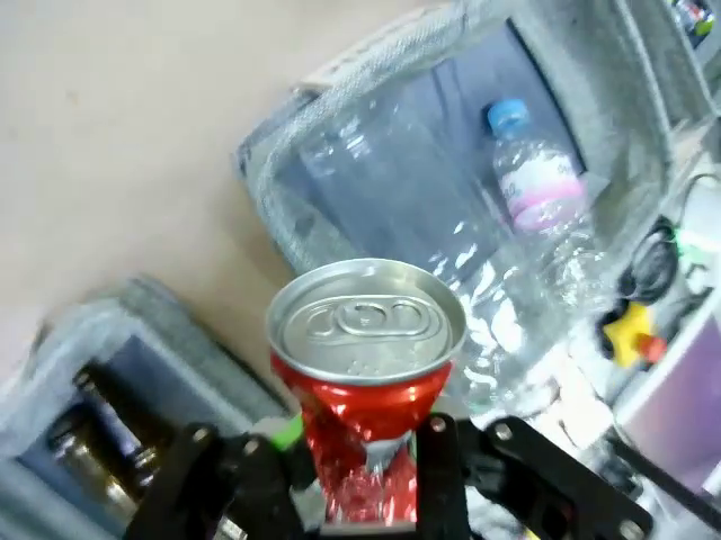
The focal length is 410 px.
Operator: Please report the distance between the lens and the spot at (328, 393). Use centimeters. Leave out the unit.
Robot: 10.1
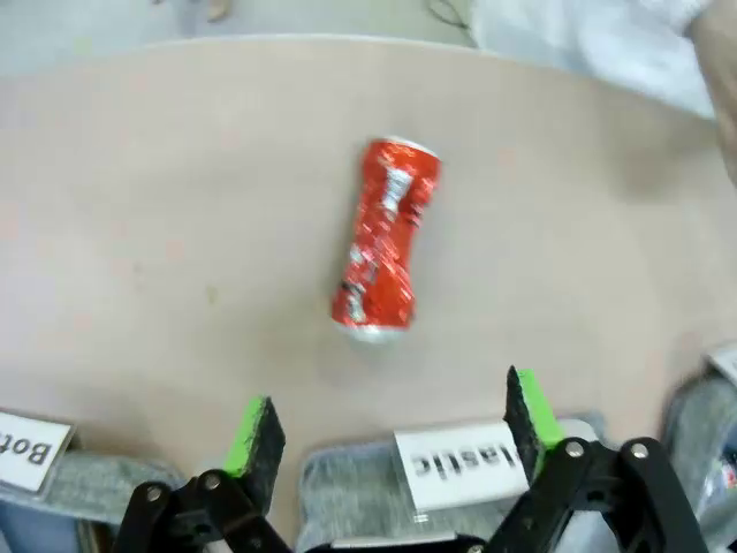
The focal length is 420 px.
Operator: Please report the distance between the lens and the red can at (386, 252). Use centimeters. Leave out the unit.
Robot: 26.0
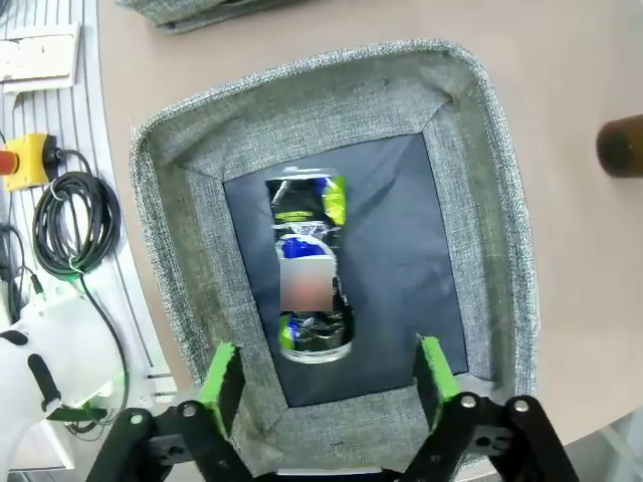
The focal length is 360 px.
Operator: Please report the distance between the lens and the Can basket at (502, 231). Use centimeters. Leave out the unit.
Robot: 21.2
